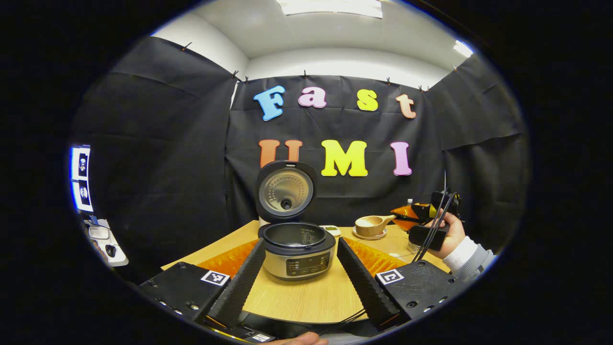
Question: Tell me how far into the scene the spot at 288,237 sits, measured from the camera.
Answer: The estimated depth of the spot at 288,237 from the camera is 20.0 inches.

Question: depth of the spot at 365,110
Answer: The depth of the spot at 365,110 is 41.6 inches.

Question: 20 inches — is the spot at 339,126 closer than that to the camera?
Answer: no

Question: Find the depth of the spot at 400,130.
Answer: The spot at 400,130 appears at a camera distance of 39.1 inches.

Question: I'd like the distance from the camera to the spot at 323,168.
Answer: The depth of the spot at 323,168 is 41.2 inches.

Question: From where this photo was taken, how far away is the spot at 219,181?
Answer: From the viewpoint of this photo, the spot at 219,181 is 38.1 inches away.

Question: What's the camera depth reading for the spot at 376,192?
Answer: The spot at 376,192 sits 38.9 inches from the camera.

